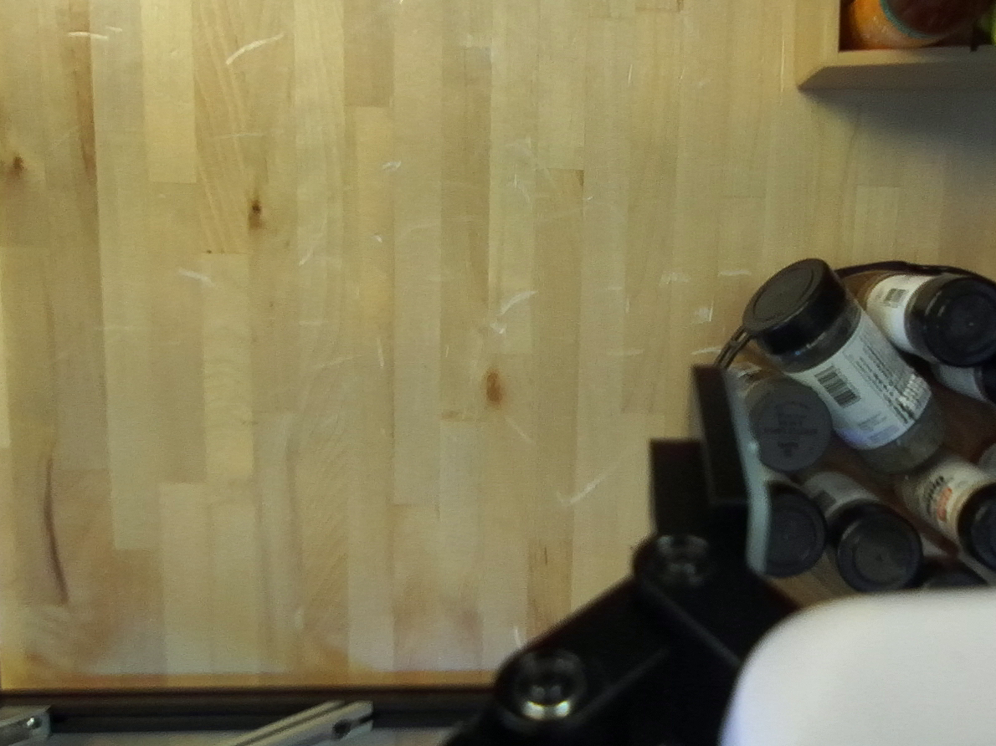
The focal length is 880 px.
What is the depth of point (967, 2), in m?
0.411
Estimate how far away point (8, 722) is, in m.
0.524
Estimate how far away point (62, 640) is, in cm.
55.1
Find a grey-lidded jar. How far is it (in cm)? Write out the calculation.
Position in the image: (808, 325)
Opposite edges: (770, 278), (922, 461)
Size in pixels = sqrt((922 - 770)**2 + (461 - 278)**2) = 238 px
Physical size ~ 13.2 cm
Depth = focal length * physical size / size in pixels = 880 * 13.2 / 238 = 48.8 cm
